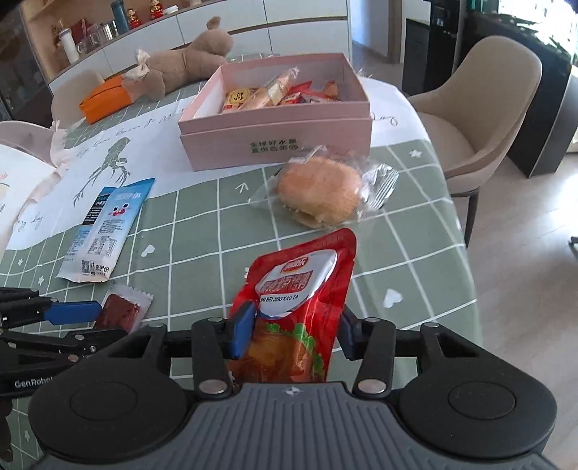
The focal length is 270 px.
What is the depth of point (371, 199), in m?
0.197
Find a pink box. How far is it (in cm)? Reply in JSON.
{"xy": [239, 137], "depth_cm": 25.4}
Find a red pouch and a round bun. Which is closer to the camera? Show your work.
Red pouch: pixel (298, 286), depth ≈ 11.9 cm
Round bun: pixel (322, 188), depth ≈ 20.4 cm
Comparison: 11.9 < 20.4
Answer: red pouch
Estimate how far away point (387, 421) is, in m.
0.045
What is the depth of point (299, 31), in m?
1.027
